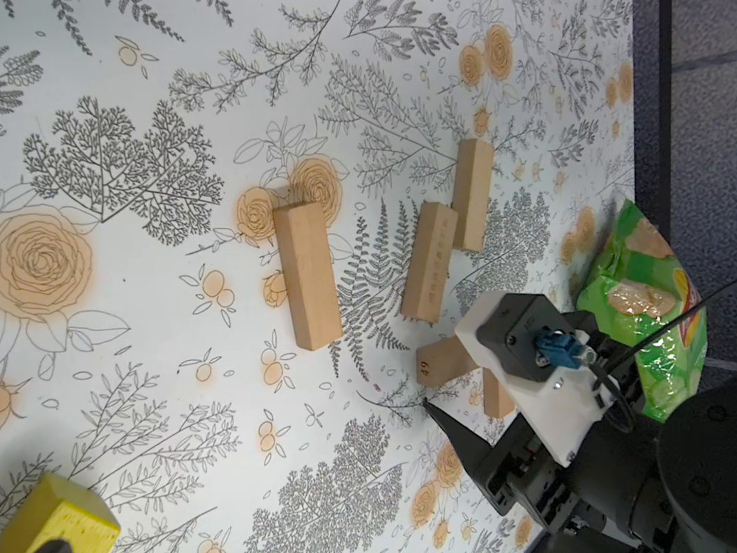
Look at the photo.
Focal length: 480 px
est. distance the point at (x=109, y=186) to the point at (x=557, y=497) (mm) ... 286
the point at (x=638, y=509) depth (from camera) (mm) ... 267
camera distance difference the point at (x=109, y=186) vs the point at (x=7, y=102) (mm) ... 28
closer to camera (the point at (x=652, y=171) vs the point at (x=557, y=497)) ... point at (x=557, y=497)
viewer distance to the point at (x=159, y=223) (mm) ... 210
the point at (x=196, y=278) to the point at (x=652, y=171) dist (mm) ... 651
